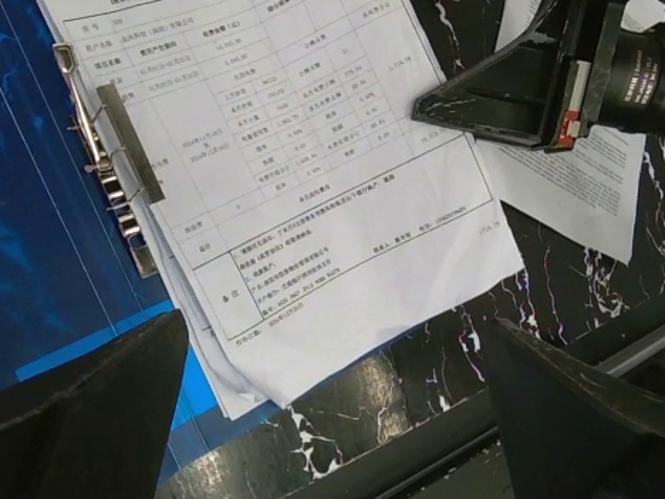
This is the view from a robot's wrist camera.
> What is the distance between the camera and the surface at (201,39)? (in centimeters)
roughly 35.0 centimeters
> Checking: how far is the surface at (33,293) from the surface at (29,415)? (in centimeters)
roughly 24.6 centimeters
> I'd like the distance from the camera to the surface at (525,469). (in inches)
roughly 4.6 inches
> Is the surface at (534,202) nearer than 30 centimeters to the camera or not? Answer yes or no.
no
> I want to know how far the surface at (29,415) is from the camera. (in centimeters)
roughly 7.9 centimeters
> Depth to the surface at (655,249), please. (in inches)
roughly 21.9 inches
